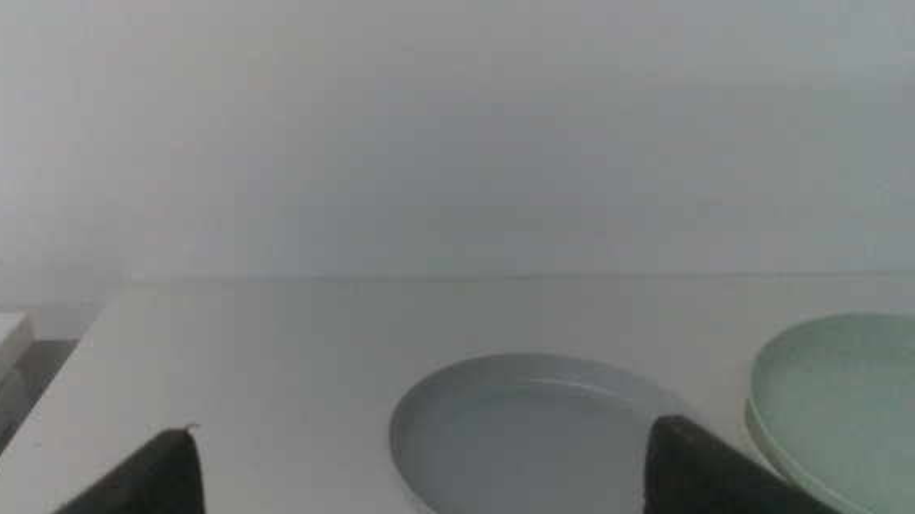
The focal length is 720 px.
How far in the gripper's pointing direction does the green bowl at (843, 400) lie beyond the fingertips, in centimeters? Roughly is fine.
30
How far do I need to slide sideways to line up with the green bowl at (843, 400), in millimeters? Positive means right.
+276
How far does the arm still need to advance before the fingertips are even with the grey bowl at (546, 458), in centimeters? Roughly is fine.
24
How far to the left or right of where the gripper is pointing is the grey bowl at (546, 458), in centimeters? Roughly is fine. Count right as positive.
+8
